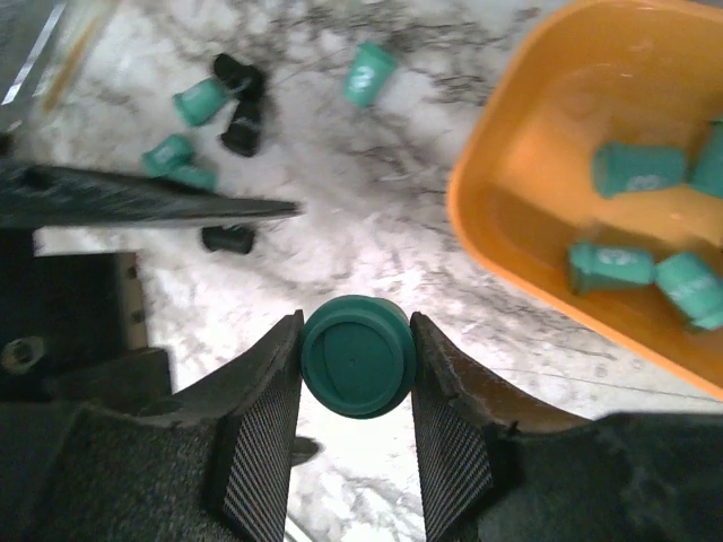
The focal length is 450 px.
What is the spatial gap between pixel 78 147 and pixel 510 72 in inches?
19.60

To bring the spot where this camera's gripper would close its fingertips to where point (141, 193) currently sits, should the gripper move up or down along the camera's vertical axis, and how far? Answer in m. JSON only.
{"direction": "up", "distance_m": 0.044}

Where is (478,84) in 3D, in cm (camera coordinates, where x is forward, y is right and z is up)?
(32.4, 8.4, 13.9)

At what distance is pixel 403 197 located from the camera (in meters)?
0.348

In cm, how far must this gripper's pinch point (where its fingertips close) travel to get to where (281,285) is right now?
25.7

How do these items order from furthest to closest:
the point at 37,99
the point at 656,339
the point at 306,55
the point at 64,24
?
the point at 37,99 > the point at 64,24 > the point at 306,55 > the point at 656,339

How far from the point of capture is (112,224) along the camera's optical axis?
0.489 feet

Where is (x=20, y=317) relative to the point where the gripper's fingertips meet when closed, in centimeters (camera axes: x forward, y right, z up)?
(0.8, -11.7, 0.2)

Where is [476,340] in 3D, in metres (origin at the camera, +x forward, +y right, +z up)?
(0.325, 0.082, -0.049)

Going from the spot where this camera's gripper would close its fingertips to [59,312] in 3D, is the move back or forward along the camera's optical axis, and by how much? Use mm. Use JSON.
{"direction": "forward", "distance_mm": 24}

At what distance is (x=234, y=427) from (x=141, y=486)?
21 millimetres

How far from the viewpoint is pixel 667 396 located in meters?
0.276

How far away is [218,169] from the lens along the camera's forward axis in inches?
16.78

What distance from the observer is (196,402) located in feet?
0.258

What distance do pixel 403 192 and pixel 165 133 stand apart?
0.894 ft

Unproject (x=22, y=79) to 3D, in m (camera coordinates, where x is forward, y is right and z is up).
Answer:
(0.513, -0.399, 0.227)

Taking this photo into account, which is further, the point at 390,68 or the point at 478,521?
the point at 390,68

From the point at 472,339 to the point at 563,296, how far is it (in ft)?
0.287

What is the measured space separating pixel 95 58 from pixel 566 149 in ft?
1.698

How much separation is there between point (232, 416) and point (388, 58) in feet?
1.043

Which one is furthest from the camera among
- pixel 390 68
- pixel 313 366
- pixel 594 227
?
pixel 390 68

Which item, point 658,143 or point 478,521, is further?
point 658,143

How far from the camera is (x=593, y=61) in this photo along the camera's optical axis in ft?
0.922

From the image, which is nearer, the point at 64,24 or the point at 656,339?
the point at 656,339

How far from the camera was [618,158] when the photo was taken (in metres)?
0.257

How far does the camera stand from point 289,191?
0.393m

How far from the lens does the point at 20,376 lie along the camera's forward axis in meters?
0.159
